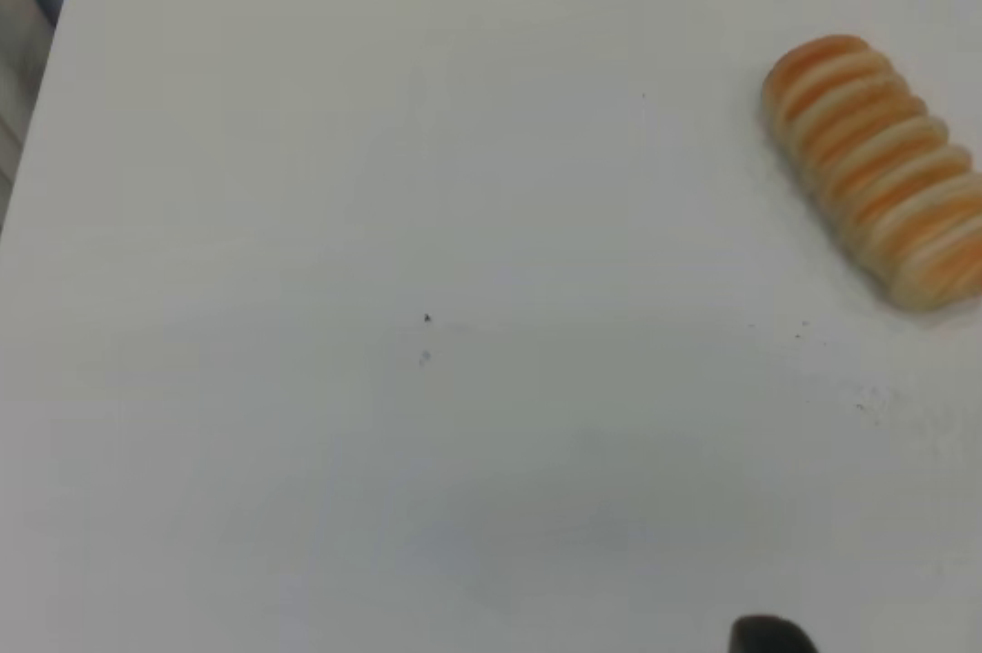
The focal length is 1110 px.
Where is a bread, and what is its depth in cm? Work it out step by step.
Pixel: (917, 216)
Endpoints: (790, 53), (981, 293)
Apparent size = √((981 − 790)² + (293 − 53)²) = 307 px
Actual size ≈ 15.0 cm
Depth = focal length × actual size ÷ apparent size = 1110 × 15.0 ÷ 307 = 54.2 cm
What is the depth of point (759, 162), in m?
0.55
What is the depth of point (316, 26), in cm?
62.0
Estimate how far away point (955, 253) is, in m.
0.49
